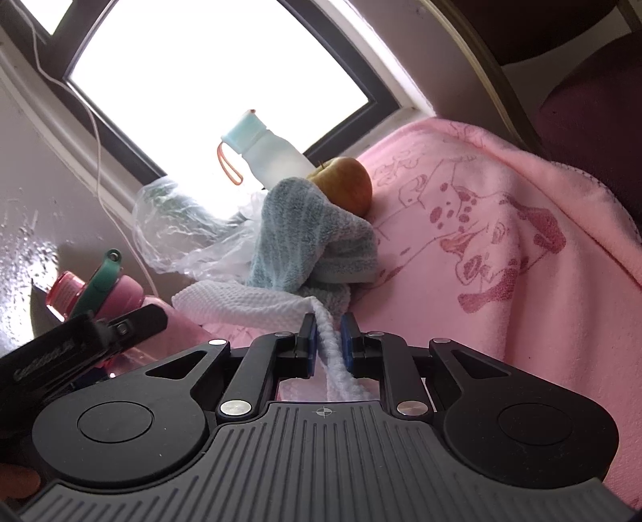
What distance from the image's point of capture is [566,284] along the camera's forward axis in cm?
11.2

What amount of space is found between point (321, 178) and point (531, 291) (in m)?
0.214

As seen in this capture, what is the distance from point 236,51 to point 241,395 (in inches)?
21.47

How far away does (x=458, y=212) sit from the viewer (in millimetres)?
207

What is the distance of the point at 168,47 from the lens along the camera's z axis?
1.277 ft

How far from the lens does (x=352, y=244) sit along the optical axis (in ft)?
0.684

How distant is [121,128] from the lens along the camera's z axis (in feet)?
1.531

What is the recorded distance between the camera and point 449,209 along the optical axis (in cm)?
21.7

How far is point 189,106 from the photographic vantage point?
1.518ft

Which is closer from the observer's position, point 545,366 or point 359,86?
point 545,366

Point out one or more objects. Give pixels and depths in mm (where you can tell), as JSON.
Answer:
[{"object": "blue-grey towel", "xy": [317, 229], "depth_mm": 194}, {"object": "white waffle cloth", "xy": [248, 305]}, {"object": "pink blanket", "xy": [481, 241], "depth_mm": 172}, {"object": "apple", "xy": [345, 184], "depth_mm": 279}]

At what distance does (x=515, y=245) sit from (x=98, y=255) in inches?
24.96

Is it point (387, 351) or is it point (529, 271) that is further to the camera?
point (529, 271)

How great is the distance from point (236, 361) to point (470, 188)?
212 millimetres

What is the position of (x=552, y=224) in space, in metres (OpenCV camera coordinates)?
(0.127, -0.020, 0.134)

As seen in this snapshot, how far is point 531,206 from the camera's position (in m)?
0.156

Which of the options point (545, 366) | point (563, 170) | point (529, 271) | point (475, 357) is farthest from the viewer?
point (563, 170)

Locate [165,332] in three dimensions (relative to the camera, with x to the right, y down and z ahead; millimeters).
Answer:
(-99, 44, 160)
